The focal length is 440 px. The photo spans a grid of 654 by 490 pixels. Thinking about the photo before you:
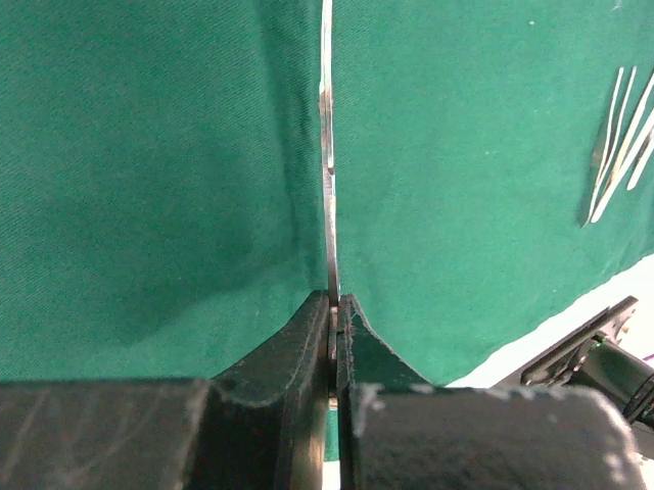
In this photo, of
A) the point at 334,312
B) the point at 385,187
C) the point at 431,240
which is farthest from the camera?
the point at 431,240

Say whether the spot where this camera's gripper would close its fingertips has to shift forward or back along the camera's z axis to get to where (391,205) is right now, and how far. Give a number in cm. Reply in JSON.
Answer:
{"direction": "forward", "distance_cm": 3.6}

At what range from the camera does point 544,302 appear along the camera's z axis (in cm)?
31.8

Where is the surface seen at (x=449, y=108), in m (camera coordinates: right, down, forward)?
(0.050, -0.056, 0.179)

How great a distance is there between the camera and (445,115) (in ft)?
0.59

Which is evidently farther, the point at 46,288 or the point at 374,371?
the point at 46,288

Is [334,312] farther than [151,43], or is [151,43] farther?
[334,312]

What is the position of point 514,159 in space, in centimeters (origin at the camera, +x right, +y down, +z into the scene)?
(9.5, -4.3, 21.9)

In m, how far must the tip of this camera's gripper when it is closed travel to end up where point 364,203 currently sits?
0.05

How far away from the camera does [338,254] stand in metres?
0.18

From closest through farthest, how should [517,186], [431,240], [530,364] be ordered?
[431,240]
[517,186]
[530,364]

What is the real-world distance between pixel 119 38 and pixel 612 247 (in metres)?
0.38

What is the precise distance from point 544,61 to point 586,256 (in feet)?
0.60

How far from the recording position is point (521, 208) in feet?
0.80

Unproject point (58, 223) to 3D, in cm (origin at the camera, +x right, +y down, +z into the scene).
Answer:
(-7.1, -0.6, 12.0)

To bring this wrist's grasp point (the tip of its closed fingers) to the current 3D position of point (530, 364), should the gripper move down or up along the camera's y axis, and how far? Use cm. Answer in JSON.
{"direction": "down", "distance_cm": 8.7}

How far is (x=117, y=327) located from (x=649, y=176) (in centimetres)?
37.5

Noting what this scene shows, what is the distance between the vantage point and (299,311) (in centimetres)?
12.2

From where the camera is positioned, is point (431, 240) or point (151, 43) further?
point (431, 240)

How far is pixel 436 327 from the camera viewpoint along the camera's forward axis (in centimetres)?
24.9

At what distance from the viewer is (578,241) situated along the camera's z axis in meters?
0.31

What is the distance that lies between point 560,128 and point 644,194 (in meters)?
0.17

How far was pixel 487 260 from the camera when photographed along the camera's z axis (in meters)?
0.25

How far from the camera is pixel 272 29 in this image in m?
0.13

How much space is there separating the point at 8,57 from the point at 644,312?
24.51 inches

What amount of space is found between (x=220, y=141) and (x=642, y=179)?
33.1 cm

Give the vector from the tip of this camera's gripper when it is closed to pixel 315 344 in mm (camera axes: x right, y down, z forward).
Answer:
(-5, 3, -51)
